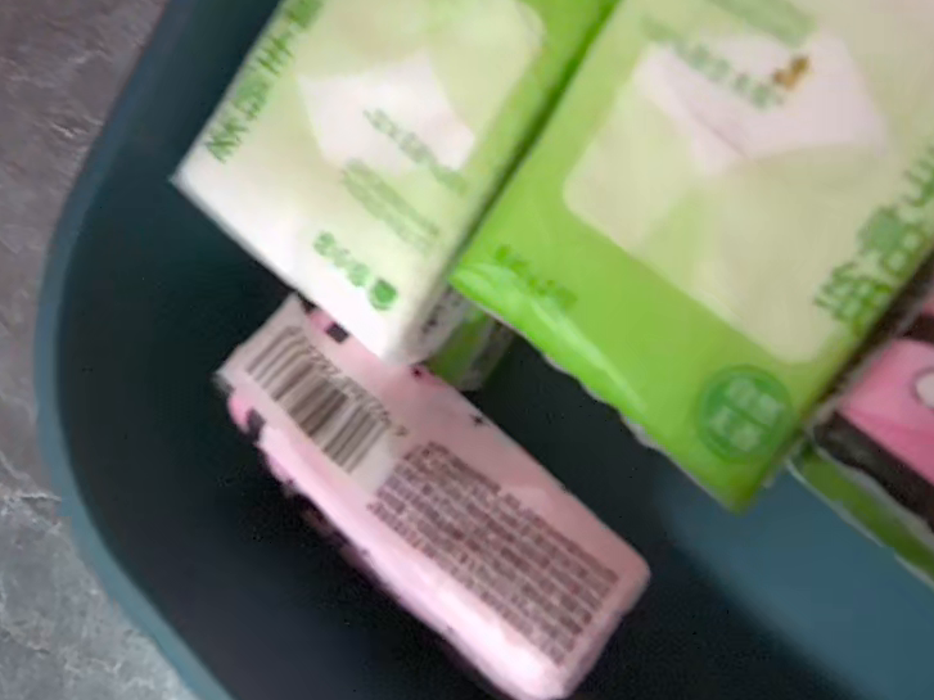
Reading this image like a line of Arabic text, which would you reach first, the green packet near <822, 61> or the pink cartoon-print packet near <437, 505>?

the green packet

Suppose the left side of the image were blacked out. Would the green packet near <822, 61> be hidden?

no

Sweeping upward from the bottom border of the picture, would the pink cartoon-print packet near <437, 505> be reached before the green packet near <822, 61>?

yes

